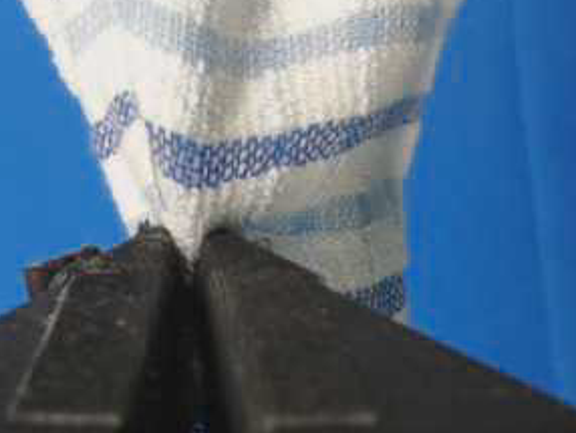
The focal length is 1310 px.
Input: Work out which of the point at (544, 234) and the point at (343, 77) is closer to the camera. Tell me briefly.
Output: The point at (343, 77) sits closer.
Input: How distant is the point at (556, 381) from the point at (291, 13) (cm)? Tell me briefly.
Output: I get 34.2 cm.
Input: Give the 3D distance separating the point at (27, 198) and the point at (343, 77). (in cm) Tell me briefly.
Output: Just about 33.7 cm.
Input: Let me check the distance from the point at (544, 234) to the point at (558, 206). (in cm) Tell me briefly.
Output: That's roughly 1.2 cm.
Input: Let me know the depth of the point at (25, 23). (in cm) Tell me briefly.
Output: Somewhere near 49.2 cm.
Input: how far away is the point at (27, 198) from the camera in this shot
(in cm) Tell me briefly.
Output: The camera is 47.3 cm from the point at (27, 198).
